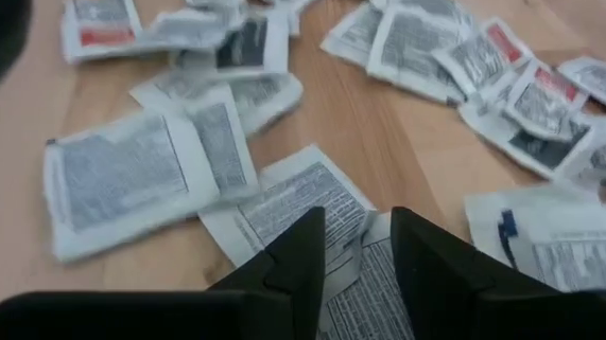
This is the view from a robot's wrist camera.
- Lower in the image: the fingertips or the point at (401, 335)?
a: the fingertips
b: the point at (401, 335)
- b
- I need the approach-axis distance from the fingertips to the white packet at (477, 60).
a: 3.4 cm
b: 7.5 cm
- b
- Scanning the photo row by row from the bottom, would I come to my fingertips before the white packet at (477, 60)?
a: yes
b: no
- a
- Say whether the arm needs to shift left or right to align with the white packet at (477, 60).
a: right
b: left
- a
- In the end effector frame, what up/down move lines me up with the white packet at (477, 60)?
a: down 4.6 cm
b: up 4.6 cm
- b
